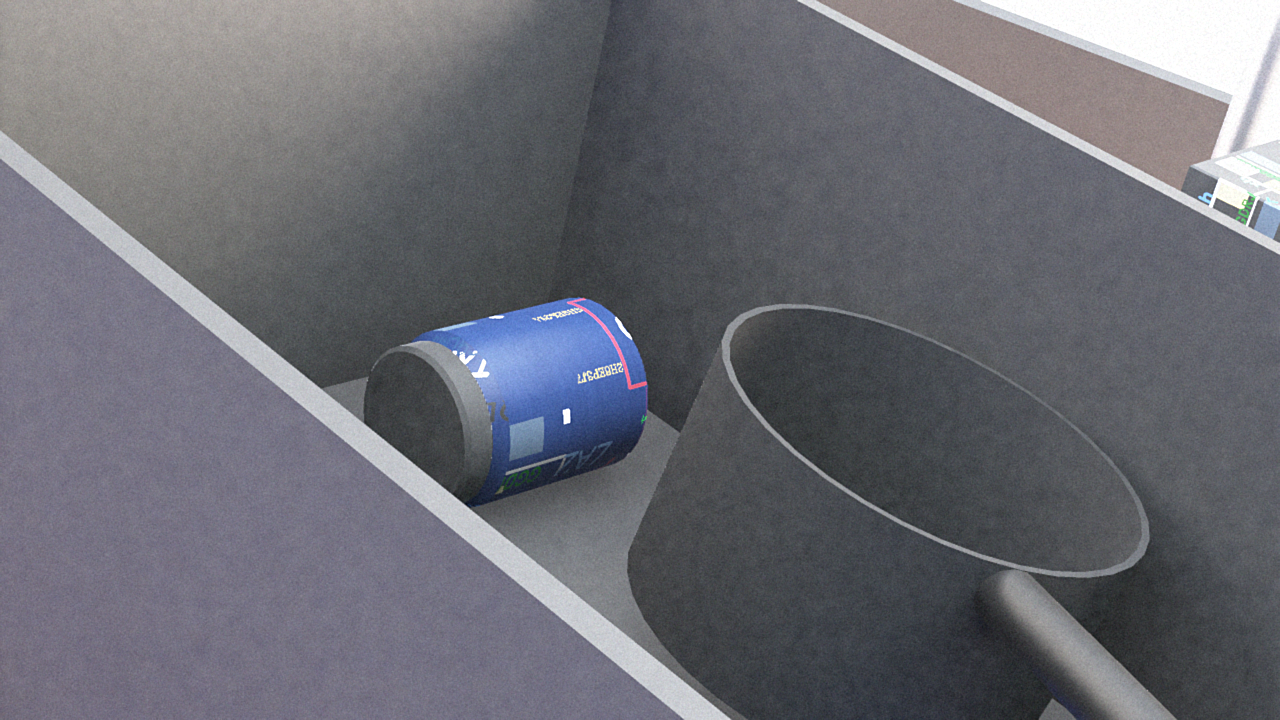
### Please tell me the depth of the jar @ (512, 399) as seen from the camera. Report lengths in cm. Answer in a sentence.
The picture puts the jar @ (512, 399) at a depth of 90.8 cm.

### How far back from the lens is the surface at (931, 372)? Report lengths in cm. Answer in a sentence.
The camera sees the surface at (931, 372) at a depth of 88.8 cm.

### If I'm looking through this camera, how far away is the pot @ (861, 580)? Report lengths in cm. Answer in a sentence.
The pot @ (861, 580) lies at roughly 74.3 cm from the camera.

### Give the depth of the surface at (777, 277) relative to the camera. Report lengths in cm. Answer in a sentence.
Measured from the camera, the surface at (777, 277) is 97.8 cm away.

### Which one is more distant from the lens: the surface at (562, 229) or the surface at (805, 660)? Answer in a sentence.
Ranking the surface at (562, 229) and the surface at (805, 660) by depth, the farther comes out as the surface at (562, 229).

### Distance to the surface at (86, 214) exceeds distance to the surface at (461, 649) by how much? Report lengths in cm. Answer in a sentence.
With the surface at (461, 649) set to zero depth, the surface at (86, 214) sits at 9.6 cm.

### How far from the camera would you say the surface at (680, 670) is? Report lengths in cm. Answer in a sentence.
The estimated depth of the surface at (680, 670) from the camera is 87.6 cm.

